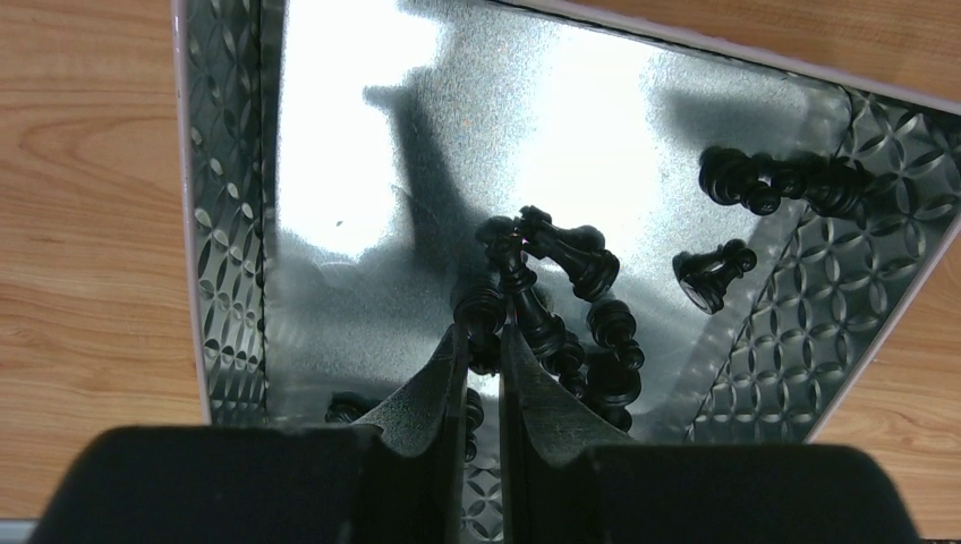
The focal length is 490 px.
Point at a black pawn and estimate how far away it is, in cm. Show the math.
Location: (708, 271)
Opposite edges: (689, 296), (742, 243)
Span in the image = √((742 − 689)² + (296 − 243)²) = 75 px
Real span ≈ 2.5 cm
Distance = focal length × real span ÷ span in the image = 490 × 2.5 ÷ 75 = 16.3 cm
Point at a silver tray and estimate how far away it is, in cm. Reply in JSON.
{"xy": [389, 118], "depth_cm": 13.6}
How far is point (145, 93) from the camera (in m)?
0.130
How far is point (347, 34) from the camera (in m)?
0.124
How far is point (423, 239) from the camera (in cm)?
15.5
